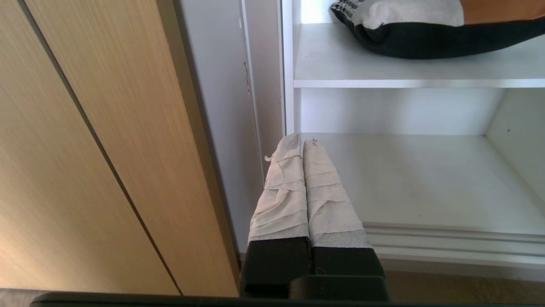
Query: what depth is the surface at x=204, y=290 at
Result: 32.0 inches
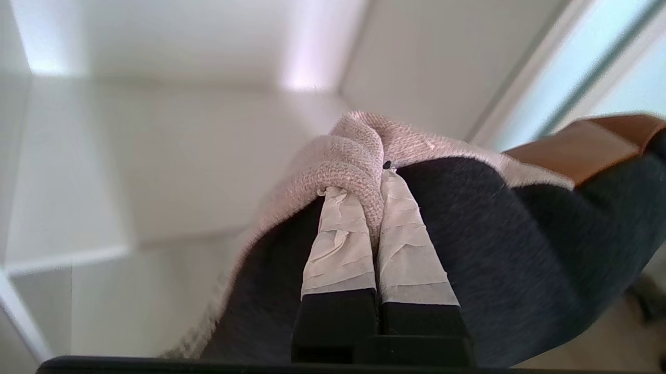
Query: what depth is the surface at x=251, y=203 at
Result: 25.6 inches
